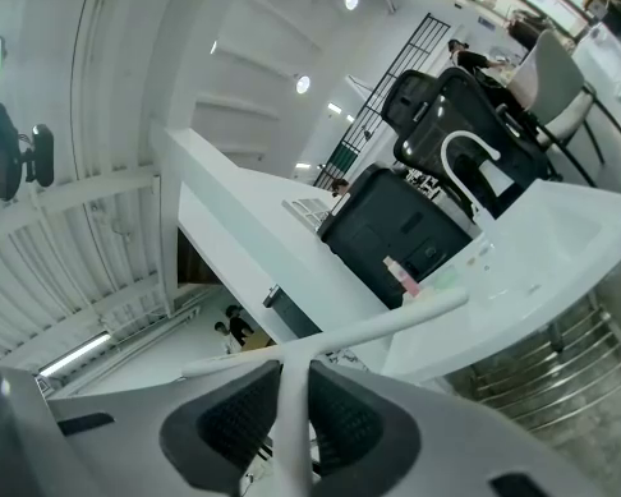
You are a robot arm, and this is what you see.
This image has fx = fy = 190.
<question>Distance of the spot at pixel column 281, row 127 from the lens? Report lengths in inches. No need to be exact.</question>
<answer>199 in.</answer>
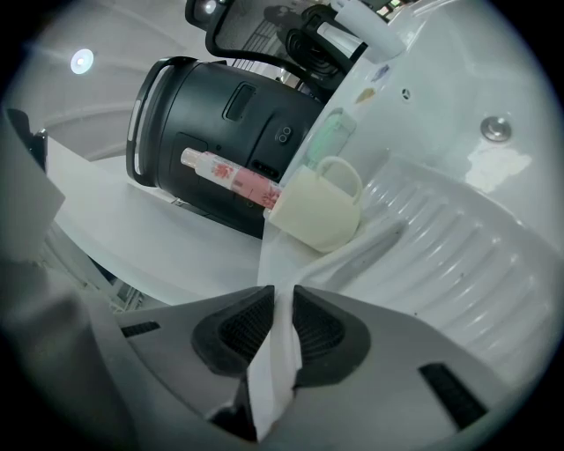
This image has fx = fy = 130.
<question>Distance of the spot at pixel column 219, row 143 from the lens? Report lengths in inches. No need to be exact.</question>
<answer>13 in.</answer>
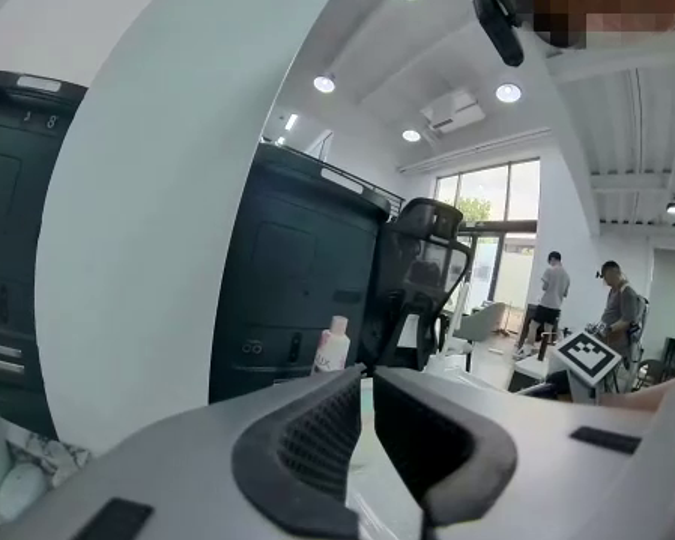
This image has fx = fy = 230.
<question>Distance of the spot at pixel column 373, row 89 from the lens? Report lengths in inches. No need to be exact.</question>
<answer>166 in.</answer>
